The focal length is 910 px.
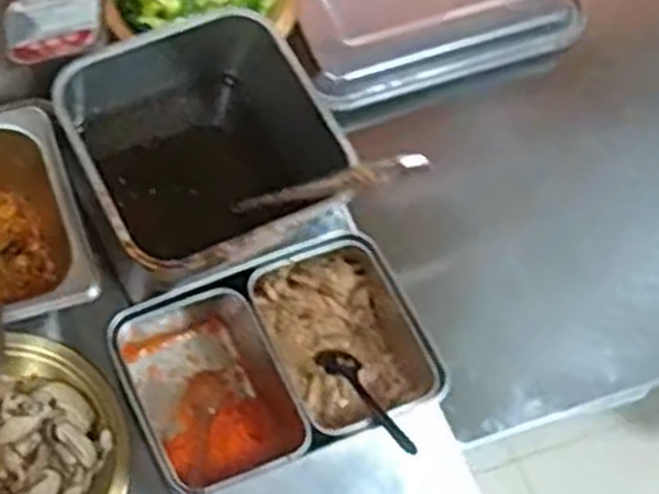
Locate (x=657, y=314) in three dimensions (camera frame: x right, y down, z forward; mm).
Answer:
(269, 61, 901)

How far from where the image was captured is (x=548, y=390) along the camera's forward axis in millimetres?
818

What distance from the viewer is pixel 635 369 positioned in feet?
2.77

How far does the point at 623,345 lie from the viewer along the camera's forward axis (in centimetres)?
86.6

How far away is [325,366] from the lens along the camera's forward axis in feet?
2.36

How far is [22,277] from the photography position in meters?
0.66

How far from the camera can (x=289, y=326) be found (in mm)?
714

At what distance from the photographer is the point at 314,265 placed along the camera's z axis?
73.1 centimetres

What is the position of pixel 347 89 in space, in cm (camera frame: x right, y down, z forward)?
(0.7, -14.1, 85.7)

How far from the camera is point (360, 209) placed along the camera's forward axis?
86.1cm

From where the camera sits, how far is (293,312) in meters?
0.71
